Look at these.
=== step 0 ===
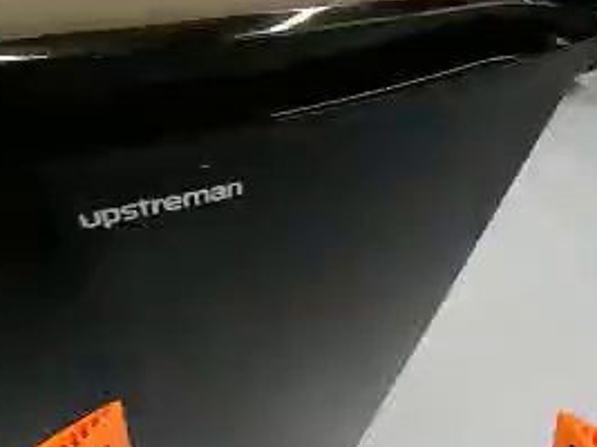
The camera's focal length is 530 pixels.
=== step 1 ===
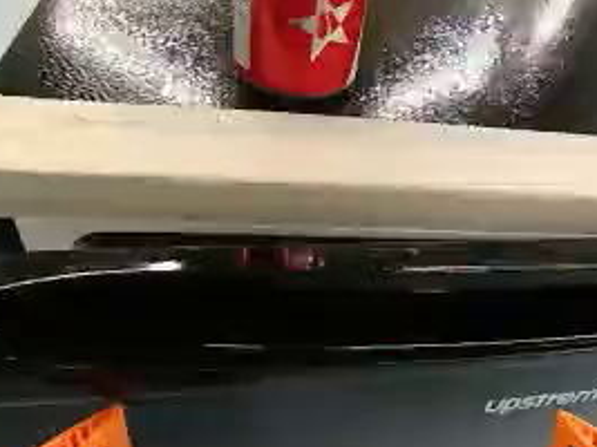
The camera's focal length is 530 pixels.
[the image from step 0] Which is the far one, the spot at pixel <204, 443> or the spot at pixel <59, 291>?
the spot at pixel <204, 443>

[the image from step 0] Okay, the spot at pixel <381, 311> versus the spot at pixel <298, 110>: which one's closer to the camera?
Should be the spot at pixel <298, 110>.

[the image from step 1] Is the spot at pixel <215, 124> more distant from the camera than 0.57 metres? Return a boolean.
False

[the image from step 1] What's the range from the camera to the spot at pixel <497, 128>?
The spot at pixel <497, 128> sits about 0.262 metres away.

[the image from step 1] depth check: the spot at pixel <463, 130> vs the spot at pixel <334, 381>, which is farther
The spot at pixel <463, 130> is further away.

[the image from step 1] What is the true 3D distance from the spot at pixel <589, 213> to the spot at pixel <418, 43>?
My estimate is 0.154 metres.

